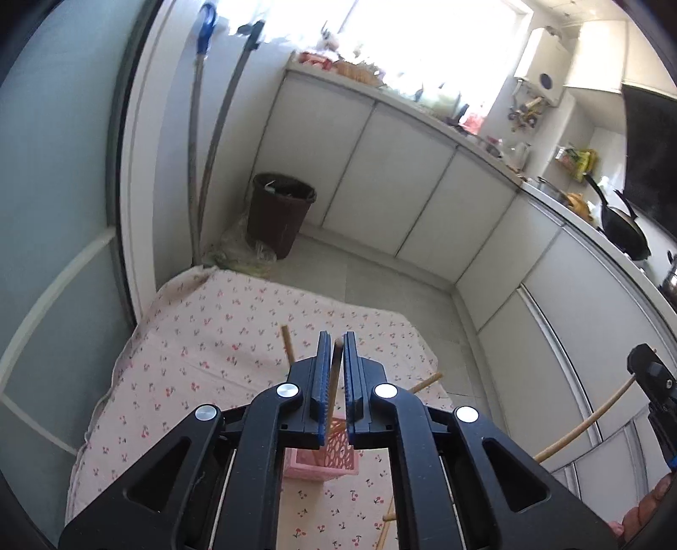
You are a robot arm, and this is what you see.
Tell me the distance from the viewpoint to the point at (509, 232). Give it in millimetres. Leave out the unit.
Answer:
1042
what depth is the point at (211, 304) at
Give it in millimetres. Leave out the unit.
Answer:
456
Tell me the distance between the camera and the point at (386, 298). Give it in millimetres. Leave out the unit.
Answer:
1174
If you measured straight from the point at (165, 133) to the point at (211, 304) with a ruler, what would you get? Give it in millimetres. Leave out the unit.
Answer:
351
